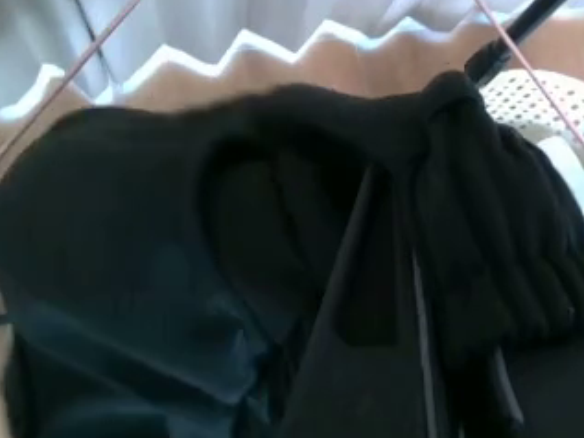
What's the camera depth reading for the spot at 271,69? 1.43 metres
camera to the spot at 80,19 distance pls 1.06 metres
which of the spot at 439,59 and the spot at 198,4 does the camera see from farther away the spot at 439,59
